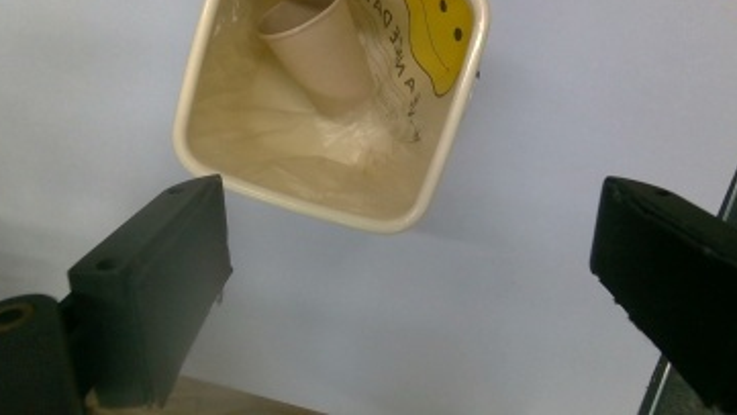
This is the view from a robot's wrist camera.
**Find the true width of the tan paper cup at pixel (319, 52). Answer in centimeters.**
6.4

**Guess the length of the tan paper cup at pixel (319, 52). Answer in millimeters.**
99

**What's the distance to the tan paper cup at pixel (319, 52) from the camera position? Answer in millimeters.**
334

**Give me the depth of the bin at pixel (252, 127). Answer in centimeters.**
37.1

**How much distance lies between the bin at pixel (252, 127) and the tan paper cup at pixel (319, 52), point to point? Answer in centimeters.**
8.9

